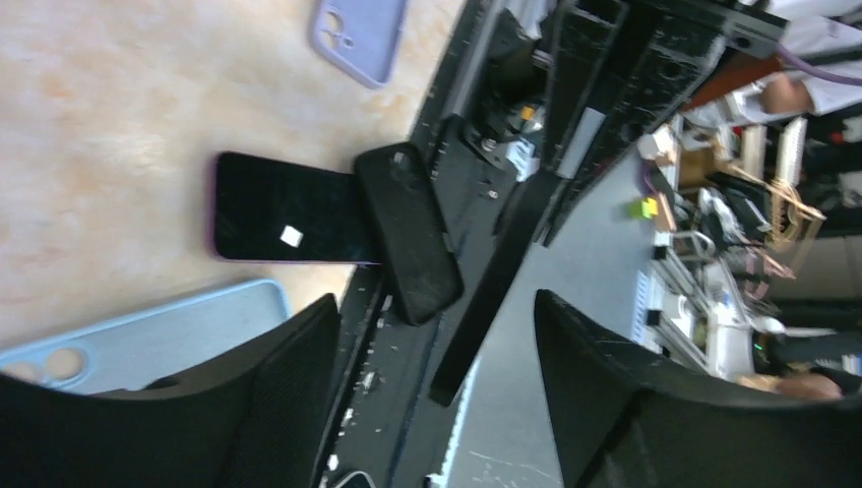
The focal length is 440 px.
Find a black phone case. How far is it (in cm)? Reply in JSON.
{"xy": [396, 188], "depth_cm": 37.2}
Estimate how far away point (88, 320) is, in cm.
23.0
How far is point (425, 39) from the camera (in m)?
0.432
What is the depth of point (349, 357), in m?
0.343
